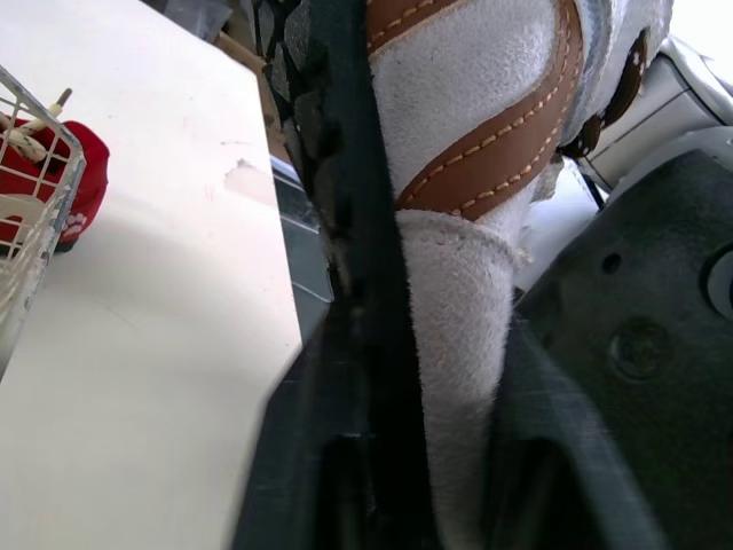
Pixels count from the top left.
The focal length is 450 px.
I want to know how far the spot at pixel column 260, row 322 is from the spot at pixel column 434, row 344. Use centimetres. 28.4 centimeters
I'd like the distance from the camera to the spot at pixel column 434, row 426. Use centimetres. 6.2 centimeters
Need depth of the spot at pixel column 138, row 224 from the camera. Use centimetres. 31.0 centimeters
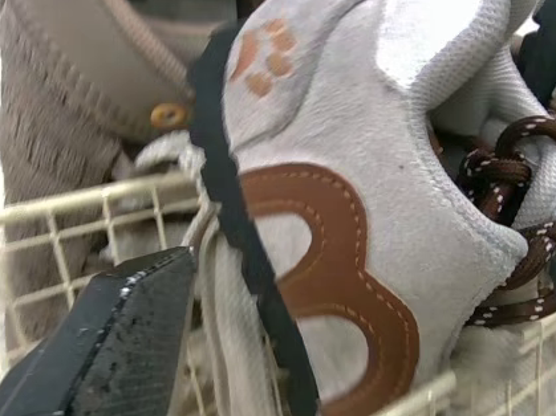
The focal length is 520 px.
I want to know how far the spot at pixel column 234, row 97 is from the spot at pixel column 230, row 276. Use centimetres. 4.6 centimeters
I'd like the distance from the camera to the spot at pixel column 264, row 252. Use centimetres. 12.2 centimeters
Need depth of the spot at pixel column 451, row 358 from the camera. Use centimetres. 11.2 centimeters
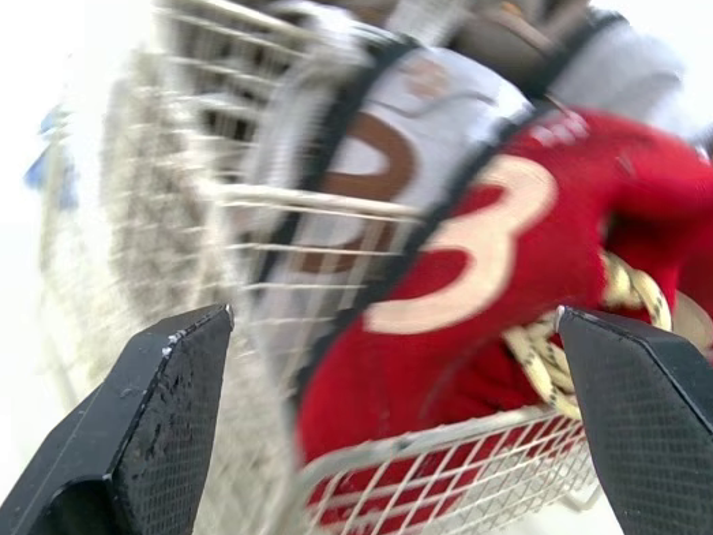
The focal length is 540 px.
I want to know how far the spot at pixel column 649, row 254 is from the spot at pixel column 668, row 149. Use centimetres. 3.0 centimeters
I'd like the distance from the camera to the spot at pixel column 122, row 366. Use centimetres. 6.9 centimeters
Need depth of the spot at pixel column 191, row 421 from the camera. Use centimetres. 7.7 centimeters
